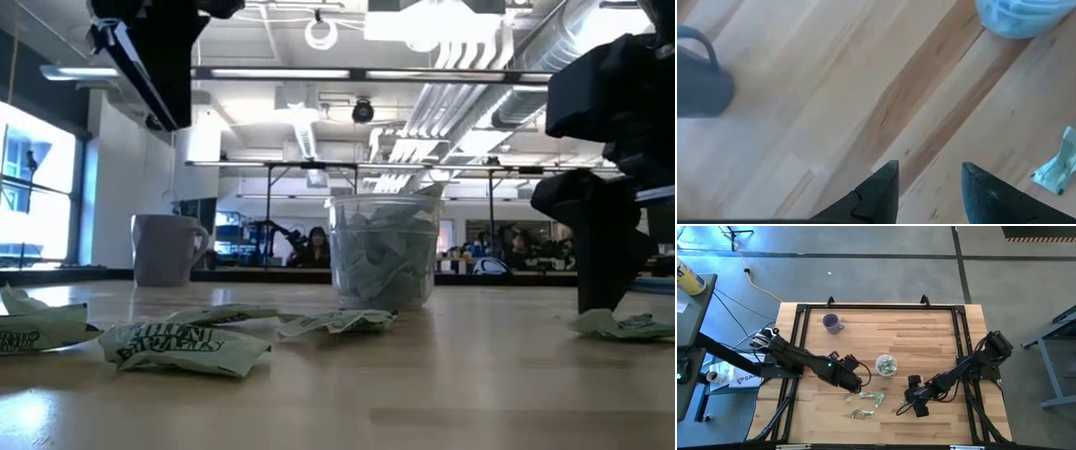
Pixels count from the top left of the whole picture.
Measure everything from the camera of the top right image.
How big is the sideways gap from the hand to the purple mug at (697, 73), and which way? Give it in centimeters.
left by 24 centimeters

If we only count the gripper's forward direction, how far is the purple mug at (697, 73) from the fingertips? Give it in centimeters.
~16 centimeters

